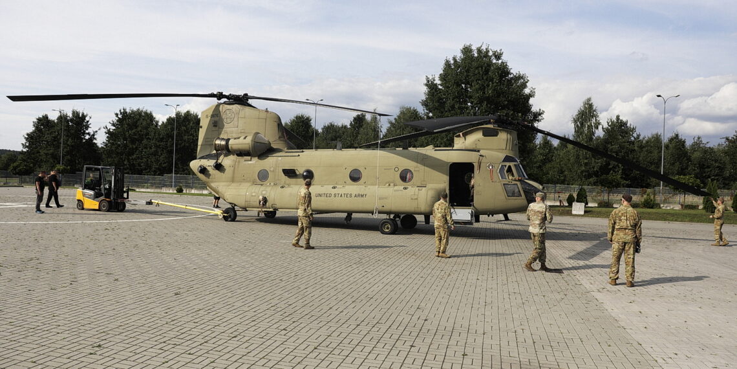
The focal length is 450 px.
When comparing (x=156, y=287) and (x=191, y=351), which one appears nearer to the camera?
(x=191, y=351)

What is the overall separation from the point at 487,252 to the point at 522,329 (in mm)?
6763

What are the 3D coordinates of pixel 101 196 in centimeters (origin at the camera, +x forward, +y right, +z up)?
(2139, -1261, -56)

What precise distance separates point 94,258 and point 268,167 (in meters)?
9.28

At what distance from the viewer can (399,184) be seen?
1644cm

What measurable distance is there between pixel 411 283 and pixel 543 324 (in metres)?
2.81

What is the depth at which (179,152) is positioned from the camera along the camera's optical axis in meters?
70.5

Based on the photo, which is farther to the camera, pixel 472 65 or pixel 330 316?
pixel 472 65

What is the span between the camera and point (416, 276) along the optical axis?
9.06 metres

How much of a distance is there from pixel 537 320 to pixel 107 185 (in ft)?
69.6

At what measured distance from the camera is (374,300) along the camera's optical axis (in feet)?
23.5

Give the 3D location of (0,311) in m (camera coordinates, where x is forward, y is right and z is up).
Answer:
(5.86, -4.75, -1.64)

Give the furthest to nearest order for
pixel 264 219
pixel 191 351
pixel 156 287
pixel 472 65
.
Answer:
1. pixel 472 65
2. pixel 264 219
3. pixel 156 287
4. pixel 191 351

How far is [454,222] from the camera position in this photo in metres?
15.4

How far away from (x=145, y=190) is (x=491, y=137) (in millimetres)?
50026

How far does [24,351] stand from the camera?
4.59 m

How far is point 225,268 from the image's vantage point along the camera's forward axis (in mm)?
9219

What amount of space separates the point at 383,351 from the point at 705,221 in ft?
101

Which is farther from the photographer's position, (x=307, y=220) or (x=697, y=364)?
(x=307, y=220)

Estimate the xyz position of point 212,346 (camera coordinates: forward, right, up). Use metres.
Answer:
(4.97, -1.71, -1.77)

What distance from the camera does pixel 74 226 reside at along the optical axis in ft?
49.0

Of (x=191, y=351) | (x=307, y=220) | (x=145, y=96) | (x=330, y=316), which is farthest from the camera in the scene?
(x=145, y=96)

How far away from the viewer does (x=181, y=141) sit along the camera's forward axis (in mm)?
70375
